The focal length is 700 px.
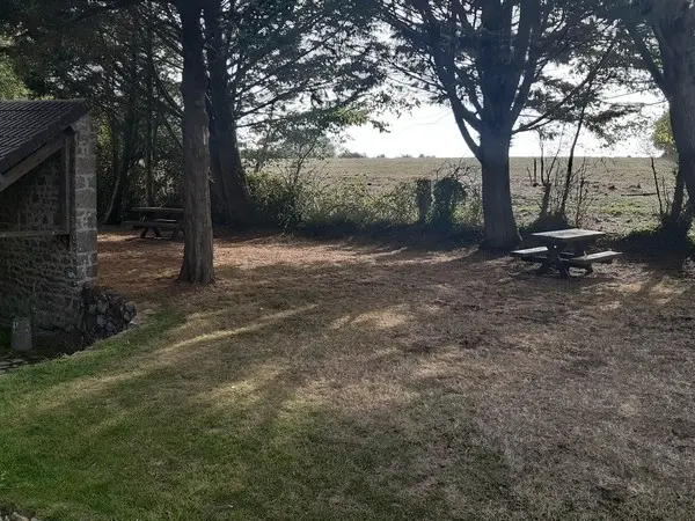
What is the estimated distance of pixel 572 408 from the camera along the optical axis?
5375 millimetres

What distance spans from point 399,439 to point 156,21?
992 centimetres

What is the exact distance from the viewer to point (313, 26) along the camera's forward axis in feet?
46.3

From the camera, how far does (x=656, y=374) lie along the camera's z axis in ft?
20.4

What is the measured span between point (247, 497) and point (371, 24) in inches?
418

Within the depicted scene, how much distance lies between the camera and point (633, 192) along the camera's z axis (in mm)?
21837

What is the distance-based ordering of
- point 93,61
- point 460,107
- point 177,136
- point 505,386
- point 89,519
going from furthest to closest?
point 177,136
point 93,61
point 460,107
point 505,386
point 89,519

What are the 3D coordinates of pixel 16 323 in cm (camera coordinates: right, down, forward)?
(-441, 84, 926)

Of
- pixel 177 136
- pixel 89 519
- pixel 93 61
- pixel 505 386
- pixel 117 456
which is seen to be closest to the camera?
pixel 89 519

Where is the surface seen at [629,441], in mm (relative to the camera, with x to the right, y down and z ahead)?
(1896, 1219, 4758)

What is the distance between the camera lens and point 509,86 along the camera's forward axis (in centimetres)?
1256

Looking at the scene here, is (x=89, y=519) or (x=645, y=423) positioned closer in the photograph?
(x=89, y=519)

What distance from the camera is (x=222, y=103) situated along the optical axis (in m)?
16.9

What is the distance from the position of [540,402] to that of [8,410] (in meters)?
4.18

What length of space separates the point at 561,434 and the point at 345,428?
1.49 metres

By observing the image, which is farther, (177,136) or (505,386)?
(177,136)

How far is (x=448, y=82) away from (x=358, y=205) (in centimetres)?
457

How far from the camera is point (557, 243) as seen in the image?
10.6m

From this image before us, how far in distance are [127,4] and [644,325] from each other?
804 cm

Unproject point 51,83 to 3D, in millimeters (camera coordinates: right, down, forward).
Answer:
(-7351, -4387, 17278)

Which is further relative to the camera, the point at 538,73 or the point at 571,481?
the point at 538,73

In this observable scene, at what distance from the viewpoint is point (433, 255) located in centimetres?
1348

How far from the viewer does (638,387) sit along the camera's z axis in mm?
5866
